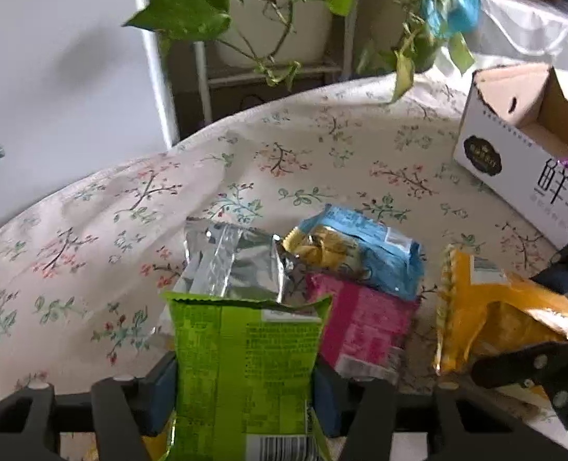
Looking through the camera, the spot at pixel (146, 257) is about 10.1in away.
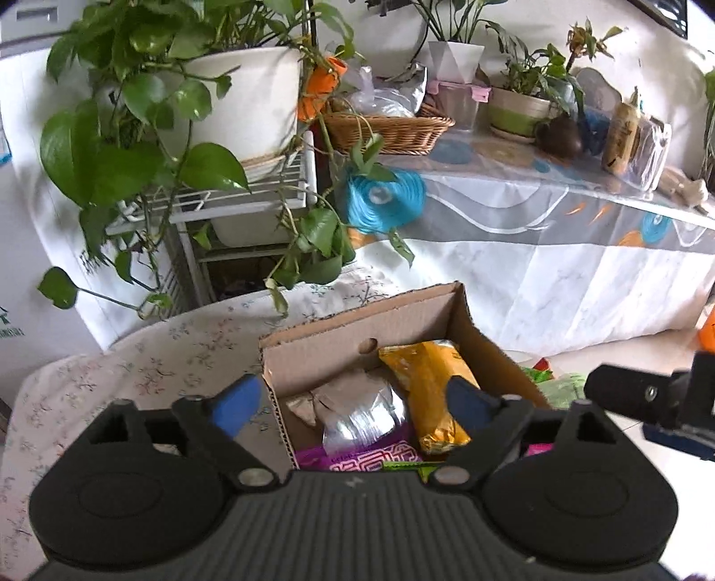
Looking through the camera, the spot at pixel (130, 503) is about 1.7in away.
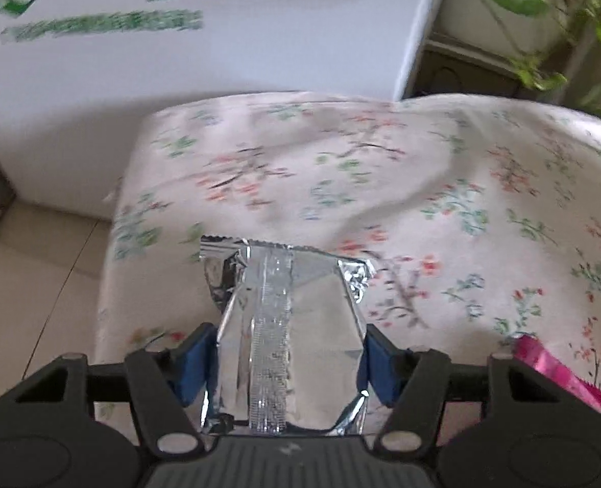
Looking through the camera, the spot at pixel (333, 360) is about 4.9in away.
